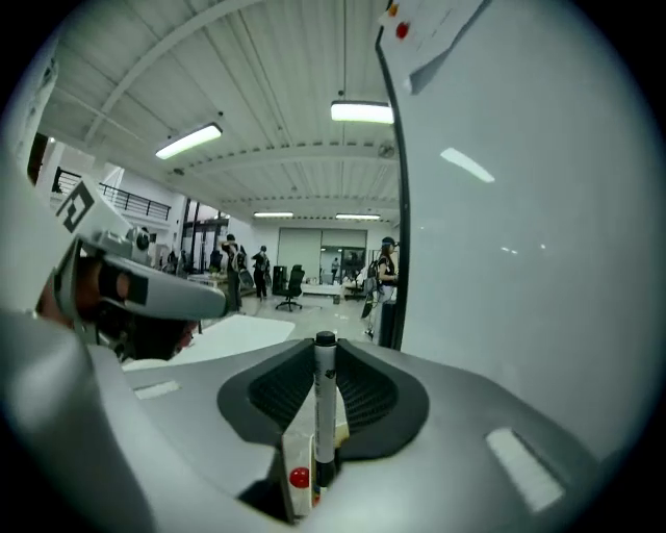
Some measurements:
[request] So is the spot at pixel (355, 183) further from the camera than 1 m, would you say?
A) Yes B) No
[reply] A) Yes
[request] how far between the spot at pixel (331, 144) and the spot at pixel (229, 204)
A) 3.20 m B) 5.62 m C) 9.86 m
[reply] A) 3.20 m
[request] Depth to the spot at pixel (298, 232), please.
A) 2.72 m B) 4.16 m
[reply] B) 4.16 m
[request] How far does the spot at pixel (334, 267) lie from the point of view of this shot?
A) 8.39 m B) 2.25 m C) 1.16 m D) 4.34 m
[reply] D) 4.34 m
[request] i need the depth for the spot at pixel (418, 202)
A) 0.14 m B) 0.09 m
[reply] A) 0.14 m
